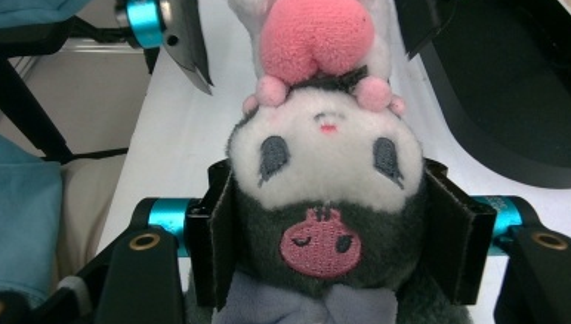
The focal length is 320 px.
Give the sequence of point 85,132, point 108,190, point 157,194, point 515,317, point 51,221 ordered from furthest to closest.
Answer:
point 85,132
point 108,190
point 51,221
point 157,194
point 515,317

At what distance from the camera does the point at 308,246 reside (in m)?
0.063

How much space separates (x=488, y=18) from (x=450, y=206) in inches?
16.74

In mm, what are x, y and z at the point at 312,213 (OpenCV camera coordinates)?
(5, 10, 63)

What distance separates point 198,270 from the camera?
65 mm

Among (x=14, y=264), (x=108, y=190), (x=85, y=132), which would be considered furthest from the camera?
(x=85, y=132)

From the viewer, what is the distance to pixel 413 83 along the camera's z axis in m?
0.334

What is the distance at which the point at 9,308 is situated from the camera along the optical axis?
5.2 cm

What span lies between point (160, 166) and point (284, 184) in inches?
9.83

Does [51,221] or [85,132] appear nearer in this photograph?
[51,221]

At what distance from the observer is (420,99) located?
32.0cm

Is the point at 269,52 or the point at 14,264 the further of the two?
the point at 14,264

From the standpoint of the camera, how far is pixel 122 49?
1377 mm

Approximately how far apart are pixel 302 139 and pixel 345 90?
0.015 meters

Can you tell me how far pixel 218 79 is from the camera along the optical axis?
350 mm

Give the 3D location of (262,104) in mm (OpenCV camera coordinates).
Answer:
(-5, -13, 73)

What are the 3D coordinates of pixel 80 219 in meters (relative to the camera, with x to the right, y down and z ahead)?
(-0.263, 0.074, 0.413)

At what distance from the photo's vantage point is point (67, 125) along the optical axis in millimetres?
1142

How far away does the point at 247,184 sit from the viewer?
2.69 inches

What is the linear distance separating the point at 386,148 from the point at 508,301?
0.042 metres

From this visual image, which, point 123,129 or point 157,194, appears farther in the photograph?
point 123,129

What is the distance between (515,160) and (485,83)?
11.6cm
